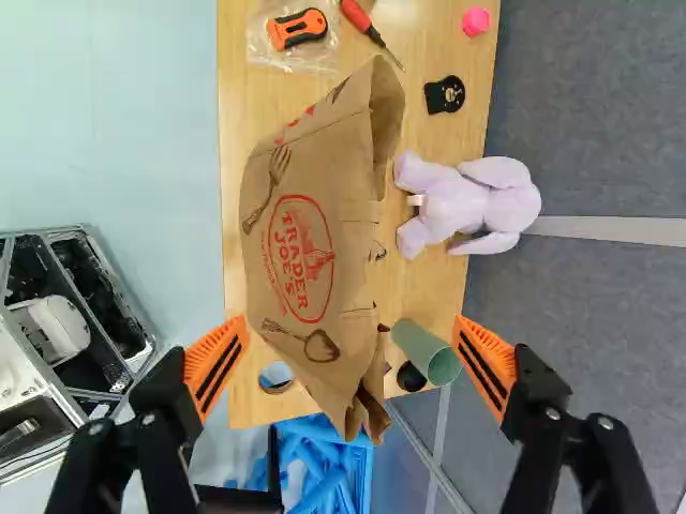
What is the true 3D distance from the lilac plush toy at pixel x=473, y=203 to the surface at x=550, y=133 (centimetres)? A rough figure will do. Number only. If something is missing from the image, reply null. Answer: 23
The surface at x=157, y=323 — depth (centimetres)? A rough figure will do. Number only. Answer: 109
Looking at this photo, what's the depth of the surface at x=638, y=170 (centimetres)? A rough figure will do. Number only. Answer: 41
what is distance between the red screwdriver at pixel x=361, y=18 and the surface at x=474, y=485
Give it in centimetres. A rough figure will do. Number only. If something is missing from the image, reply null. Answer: 121
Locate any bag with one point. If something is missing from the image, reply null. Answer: x=306, y=258
